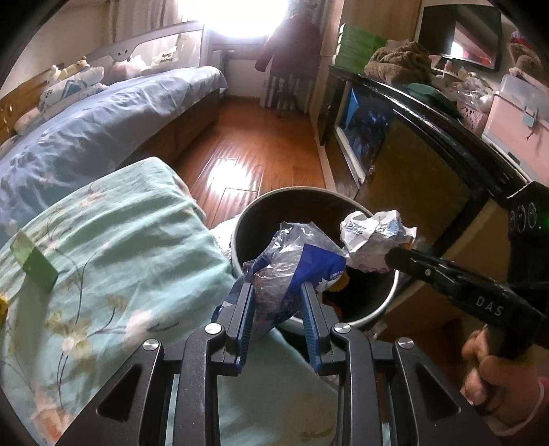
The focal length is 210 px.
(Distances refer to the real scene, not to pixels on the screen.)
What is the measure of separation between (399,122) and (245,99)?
2.306m

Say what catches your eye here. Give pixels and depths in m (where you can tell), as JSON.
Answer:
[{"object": "floor", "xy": [240, 147], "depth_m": 1.375}, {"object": "blue-and-clear plastic bag", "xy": [294, 264]}, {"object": "bed", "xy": [113, 240], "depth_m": 0.181}, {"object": "bin", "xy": [381, 305], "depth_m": 0.203}]

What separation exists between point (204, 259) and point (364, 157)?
0.703m

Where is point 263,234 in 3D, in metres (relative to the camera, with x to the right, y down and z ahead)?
(-0.018, -0.001, 0.298)

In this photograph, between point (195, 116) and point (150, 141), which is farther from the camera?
point (195, 116)

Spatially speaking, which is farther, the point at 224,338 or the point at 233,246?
the point at 233,246

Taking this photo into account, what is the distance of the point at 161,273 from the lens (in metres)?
0.172

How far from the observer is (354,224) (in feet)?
0.569

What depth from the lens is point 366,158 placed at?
67.1 cm

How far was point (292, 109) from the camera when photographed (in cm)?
208.9

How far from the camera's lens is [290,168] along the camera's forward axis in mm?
1275

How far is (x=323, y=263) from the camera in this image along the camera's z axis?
0.127 m

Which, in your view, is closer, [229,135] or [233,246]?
[233,246]

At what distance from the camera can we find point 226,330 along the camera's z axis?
0.081 meters

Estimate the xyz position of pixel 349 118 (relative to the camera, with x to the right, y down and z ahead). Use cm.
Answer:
(35.2, -56.7, 89.4)

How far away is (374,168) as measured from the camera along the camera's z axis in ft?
1.846

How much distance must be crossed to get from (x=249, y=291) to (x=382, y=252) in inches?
4.45

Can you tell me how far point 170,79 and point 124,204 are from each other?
1.002 meters
